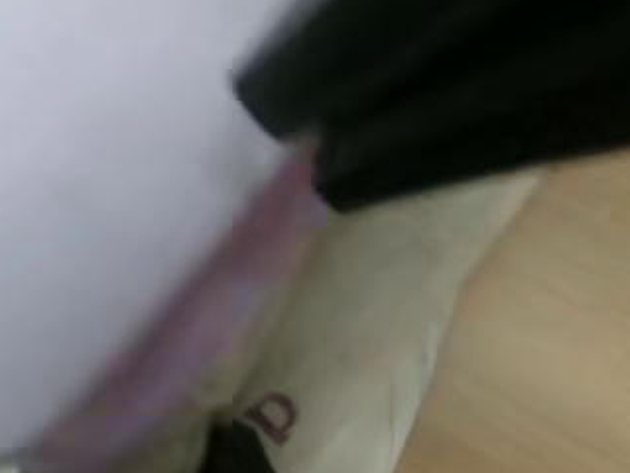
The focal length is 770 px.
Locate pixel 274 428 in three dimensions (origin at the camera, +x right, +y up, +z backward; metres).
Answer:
(-0.007, -0.034, -0.135)

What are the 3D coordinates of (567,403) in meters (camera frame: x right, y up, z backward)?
(0.044, -0.029, -0.137)

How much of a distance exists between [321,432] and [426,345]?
0.025 m

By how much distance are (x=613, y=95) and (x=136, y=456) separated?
0.080 m

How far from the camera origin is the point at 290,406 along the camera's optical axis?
13.6 centimetres

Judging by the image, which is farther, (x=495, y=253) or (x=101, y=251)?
(x=495, y=253)

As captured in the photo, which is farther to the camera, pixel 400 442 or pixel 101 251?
pixel 400 442

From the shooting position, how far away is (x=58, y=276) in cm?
7.8

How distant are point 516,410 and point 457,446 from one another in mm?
13

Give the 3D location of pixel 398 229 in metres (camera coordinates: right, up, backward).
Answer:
(0.015, 0.001, -0.148)

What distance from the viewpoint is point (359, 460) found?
13.4cm

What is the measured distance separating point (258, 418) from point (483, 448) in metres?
0.039

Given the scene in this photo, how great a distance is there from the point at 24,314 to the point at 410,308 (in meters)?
0.082

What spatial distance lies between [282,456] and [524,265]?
0.057 meters

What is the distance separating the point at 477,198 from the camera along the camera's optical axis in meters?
0.151

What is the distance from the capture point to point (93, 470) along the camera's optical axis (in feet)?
0.340

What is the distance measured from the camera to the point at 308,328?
141 mm

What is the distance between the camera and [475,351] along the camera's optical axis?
13.9cm

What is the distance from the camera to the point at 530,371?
13.8cm

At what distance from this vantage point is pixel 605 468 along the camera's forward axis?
13.3 cm
